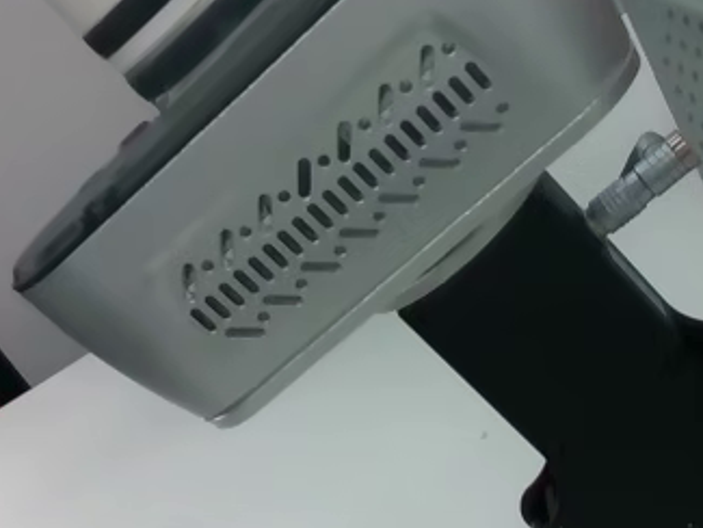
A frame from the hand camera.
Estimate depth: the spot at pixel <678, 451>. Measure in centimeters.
The camera is 27.9 cm from the spot at pixel <678, 451>.
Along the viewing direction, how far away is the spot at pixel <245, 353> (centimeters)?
The camera is 22.7 cm from the spot at pixel <245, 353>.
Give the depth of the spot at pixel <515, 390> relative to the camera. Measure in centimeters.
Roughly 27.1 cm from the viewpoint.
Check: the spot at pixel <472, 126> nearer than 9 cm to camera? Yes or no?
no
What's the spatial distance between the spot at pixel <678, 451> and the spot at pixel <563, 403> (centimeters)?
Best guess: 2.9 cm.
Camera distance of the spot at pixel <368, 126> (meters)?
It's roughly 0.208 m from the lens.
